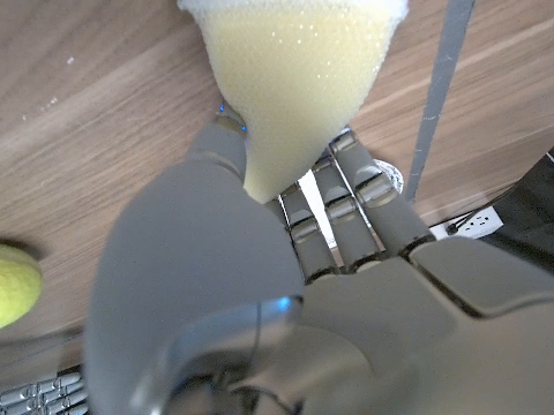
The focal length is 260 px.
The additional distance from the camera to the surface at (x=28, y=337), beyond the surface at (x=423, y=121), is 0.230 metres.
The surface at (x=14, y=166) sits 0.175 metres from the camera.
The range from the camera to the surface at (x=533, y=201) is 0.555 metres.
